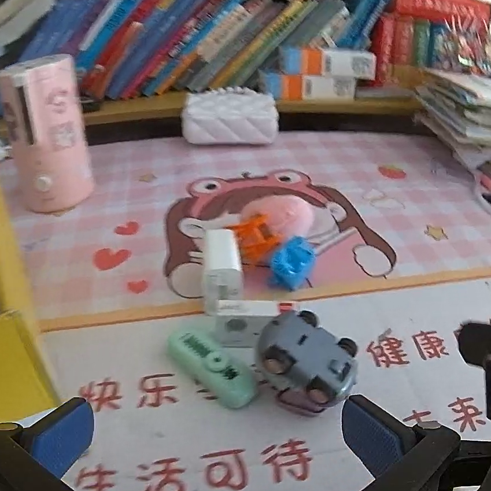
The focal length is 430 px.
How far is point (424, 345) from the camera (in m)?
0.292
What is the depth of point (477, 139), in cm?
43.9
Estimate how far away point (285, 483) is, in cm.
22.2
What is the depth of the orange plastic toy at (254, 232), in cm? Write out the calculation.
True span ~ 3.3 cm
Edges: (248, 218), (265, 257)
Apparent span = sqrt((265 - 248)**2 + (257 - 218)**2) = 43 px
Distance from the camera = focal length * true span / apparent span = 430 * 3.3 / 43 = 33.0 cm
